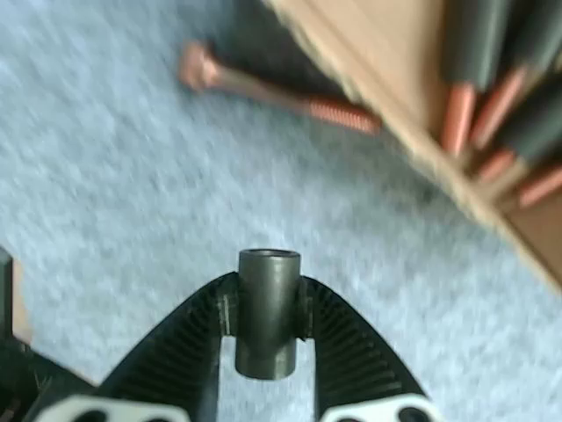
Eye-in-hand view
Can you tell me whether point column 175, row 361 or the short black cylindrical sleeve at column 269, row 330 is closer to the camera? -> point column 175, row 361
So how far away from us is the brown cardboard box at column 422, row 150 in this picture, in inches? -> 4.2 in
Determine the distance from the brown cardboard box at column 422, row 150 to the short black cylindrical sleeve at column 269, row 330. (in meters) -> 0.066 m
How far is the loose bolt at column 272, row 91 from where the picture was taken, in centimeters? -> 13.9 cm
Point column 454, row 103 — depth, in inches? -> 5.5 in
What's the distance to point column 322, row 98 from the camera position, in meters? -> 0.142 m
